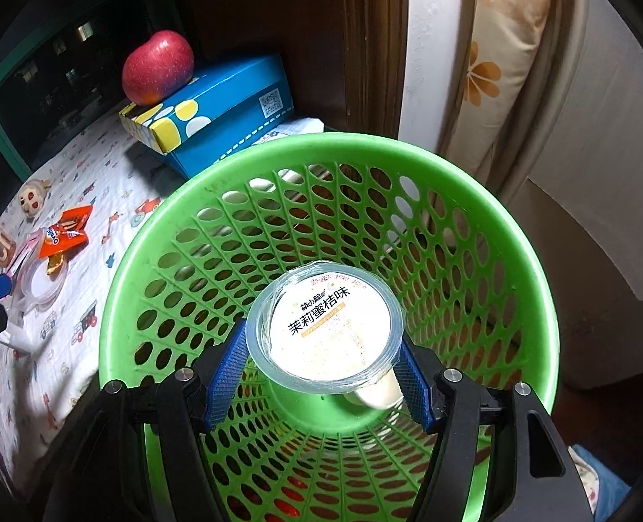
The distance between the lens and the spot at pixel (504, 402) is 6.2 cm.
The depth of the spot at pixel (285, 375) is 9.4 cm.
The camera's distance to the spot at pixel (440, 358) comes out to 21.3 cm.
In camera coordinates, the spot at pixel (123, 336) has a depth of 11.9 cm.
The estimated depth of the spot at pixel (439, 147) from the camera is 55.0 cm.
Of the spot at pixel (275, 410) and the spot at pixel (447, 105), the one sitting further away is the spot at pixel (447, 105).
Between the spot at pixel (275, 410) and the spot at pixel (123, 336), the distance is 22.5 cm.
